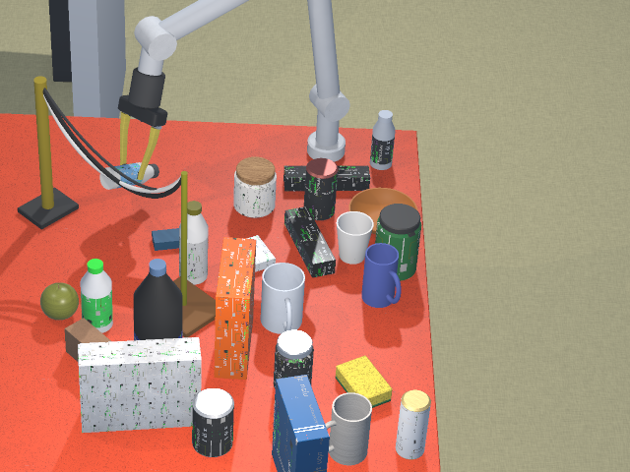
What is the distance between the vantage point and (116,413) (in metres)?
3.169

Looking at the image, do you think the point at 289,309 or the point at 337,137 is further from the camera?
the point at 337,137

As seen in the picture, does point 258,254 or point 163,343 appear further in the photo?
point 258,254

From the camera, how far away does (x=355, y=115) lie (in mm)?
5034

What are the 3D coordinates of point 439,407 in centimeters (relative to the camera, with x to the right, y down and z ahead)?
(29.6, 40.8, 417.8)

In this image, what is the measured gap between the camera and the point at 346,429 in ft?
10.186

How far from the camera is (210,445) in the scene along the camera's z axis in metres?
3.138

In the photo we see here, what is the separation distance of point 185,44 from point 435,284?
1.239m

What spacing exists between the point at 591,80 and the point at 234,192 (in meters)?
1.890

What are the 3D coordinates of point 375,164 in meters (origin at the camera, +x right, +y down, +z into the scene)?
(0.131, -0.155, 3.810)

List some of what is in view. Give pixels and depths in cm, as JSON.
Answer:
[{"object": "block", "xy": [165, 239], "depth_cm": 357.4}, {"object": "can", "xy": [321, 188], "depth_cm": 361.2}]

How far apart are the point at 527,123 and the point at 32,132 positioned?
5.629 feet

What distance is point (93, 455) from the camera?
10.339ft

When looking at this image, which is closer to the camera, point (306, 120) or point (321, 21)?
point (321, 21)

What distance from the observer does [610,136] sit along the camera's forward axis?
5022 mm

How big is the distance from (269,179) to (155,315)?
0.603m

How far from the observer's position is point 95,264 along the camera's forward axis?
330.9cm

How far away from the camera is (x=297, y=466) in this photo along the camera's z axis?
298.0 cm
